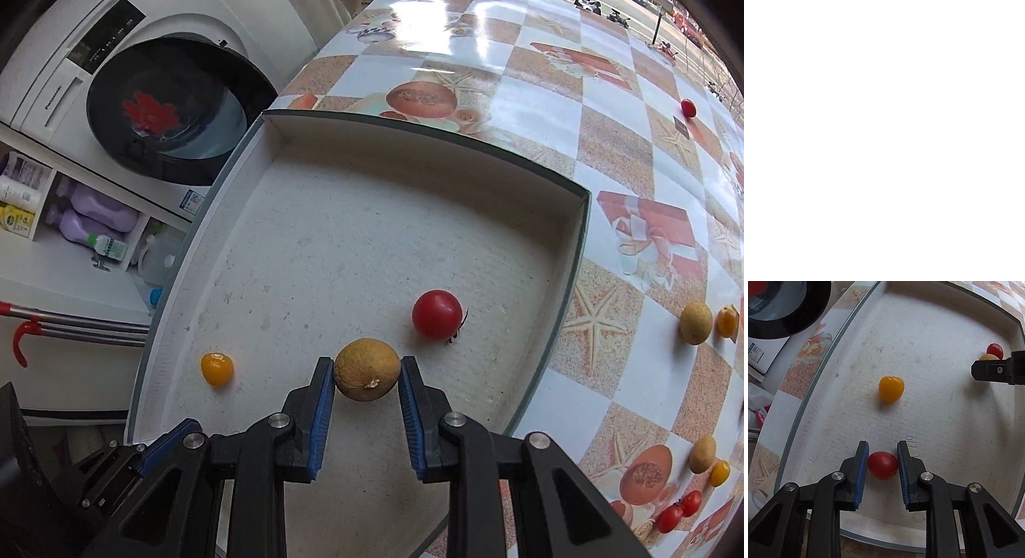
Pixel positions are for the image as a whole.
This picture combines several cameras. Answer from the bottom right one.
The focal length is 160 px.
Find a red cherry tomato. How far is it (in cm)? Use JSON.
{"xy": [882, 465], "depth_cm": 10.9}
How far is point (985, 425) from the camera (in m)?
0.137
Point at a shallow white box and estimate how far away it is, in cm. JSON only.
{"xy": [933, 292], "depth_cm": 17.8}
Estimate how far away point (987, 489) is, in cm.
12.0
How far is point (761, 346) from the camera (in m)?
0.585
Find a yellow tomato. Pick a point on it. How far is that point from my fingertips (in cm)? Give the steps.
Where the fingertips would meet: pixel (883, 446), depth ≈ 13.1 cm
Yellow tomato: pixel (891, 388), depth ≈ 12.7 cm
Ahead = object depth - fingertip depth = 12.7 - 13.1 = -0.4 cm
Right of the fingertips ≈ 0.6 cm
Down from the fingertips ≈ -4.8 cm
Total distance = √(ahead² + right² + down²) = √((-0.4)² + 0.6² + (-4.8)²) = 4.9 cm
